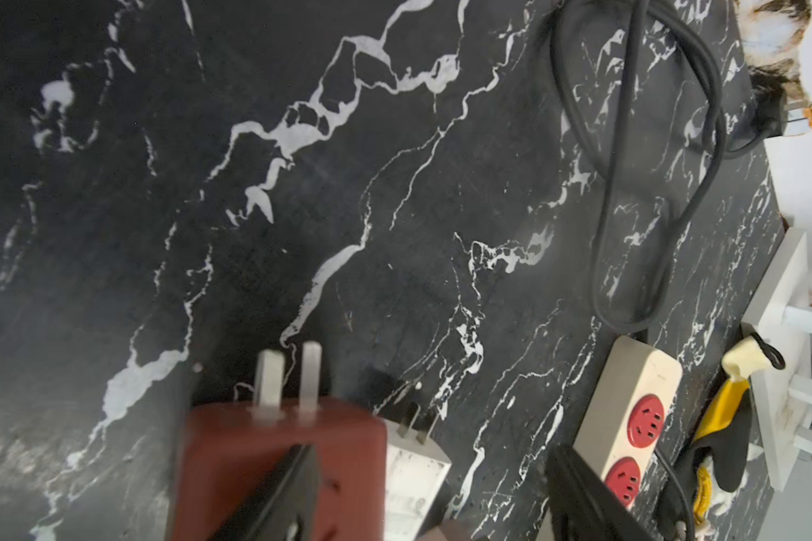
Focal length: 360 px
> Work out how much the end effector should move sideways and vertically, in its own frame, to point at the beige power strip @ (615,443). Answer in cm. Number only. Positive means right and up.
12.6, -13.0
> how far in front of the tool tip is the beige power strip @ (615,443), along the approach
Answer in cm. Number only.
10.6
